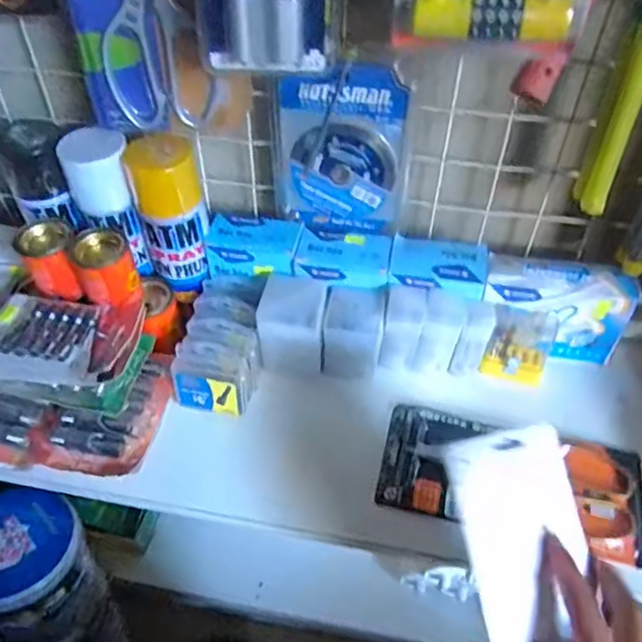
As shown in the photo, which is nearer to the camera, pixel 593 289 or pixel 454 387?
pixel 593 289

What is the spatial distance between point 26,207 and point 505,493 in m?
0.516

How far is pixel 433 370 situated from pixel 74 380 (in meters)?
0.349

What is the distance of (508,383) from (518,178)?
0.210 metres

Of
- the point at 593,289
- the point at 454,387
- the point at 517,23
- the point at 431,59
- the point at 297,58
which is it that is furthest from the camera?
the point at 454,387

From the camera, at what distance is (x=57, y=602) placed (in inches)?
21.51

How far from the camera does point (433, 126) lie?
57.4 centimetres

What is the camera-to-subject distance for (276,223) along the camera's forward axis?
1.999 ft

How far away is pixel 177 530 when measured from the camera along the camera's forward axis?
2.660ft

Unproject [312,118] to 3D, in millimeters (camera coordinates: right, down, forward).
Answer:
(-8, -186, 542)

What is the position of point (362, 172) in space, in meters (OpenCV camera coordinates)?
(0.040, -0.144, 0.571)

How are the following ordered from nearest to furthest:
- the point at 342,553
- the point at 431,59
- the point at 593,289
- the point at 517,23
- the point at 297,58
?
the point at 517,23 < the point at 297,58 < the point at 431,59 < the point at 593,289 < the point at 342,553

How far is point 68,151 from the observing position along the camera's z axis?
55.3 centimetres

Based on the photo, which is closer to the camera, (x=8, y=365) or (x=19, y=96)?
(x=8, y=365)

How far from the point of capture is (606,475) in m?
0.544

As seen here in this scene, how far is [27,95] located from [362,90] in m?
0.356

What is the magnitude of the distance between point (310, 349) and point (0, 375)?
0.288 meters

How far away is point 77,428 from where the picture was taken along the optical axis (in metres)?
0.542

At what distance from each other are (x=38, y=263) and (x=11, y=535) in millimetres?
257

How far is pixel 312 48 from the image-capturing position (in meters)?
0.410

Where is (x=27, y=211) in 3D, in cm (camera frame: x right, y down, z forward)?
(-29.5, -11.0, 59.3)

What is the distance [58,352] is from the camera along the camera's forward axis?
536mm

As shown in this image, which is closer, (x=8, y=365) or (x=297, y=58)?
(x=297, y=58)
